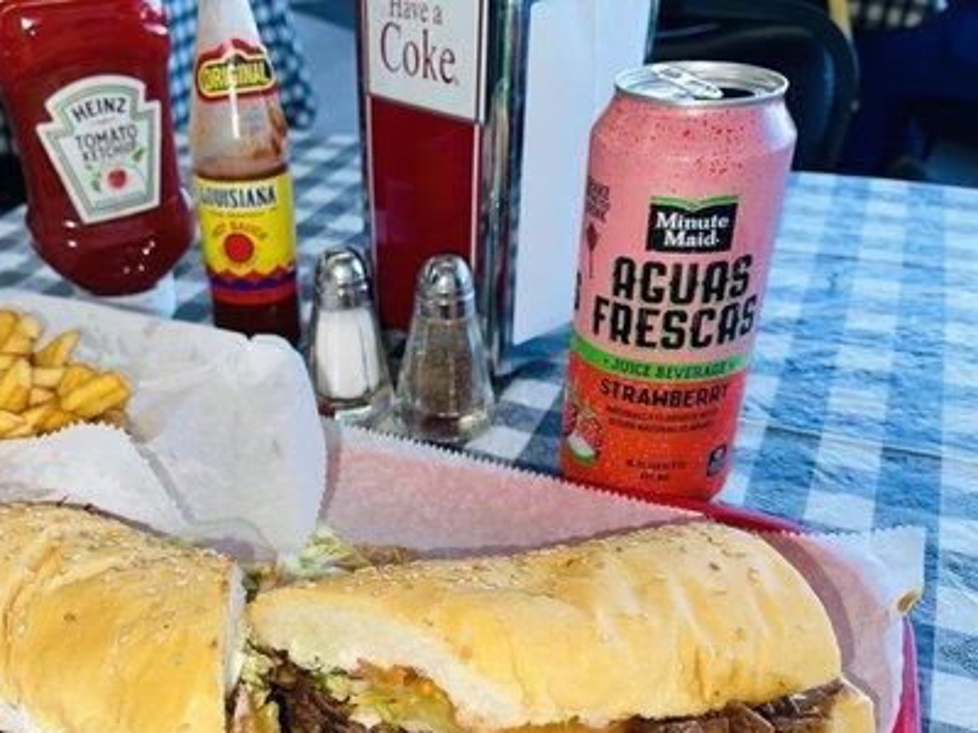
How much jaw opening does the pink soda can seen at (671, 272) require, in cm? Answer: 6.1 cm.
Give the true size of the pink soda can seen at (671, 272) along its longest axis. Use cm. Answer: 14.5 cm.
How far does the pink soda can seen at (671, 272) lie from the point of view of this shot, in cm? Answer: 54.8 cm.
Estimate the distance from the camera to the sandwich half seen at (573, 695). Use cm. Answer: 49.3 cm.
